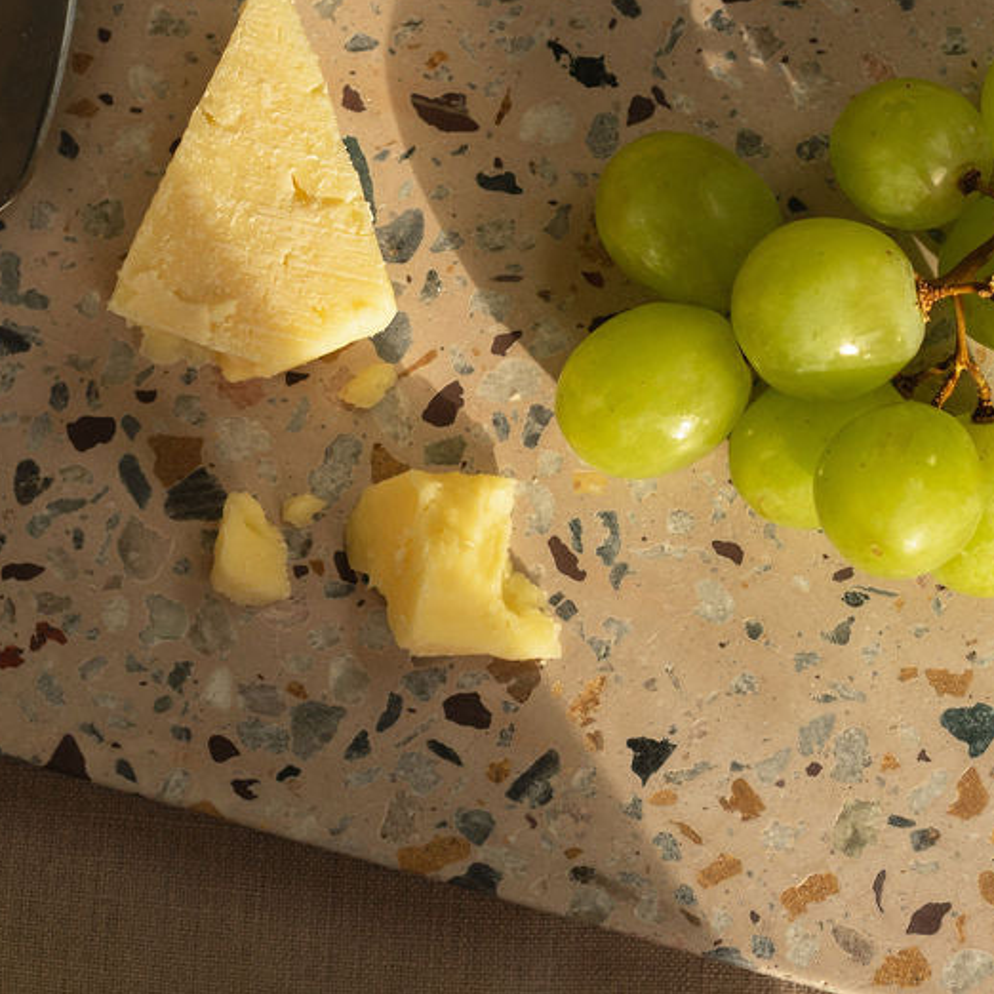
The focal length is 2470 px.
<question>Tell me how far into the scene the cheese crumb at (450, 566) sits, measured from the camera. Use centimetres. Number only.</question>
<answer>34.6</answer>
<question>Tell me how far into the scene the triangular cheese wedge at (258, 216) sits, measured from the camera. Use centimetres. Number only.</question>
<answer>34.9</answer>
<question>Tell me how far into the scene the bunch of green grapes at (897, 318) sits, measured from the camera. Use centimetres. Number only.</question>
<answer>31.9</answer>
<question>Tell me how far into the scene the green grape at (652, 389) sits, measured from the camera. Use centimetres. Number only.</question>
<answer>32.8</answer>
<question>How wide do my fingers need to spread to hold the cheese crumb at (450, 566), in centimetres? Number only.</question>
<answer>2.4</answer>
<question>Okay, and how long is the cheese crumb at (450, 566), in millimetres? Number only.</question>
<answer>34</answer>
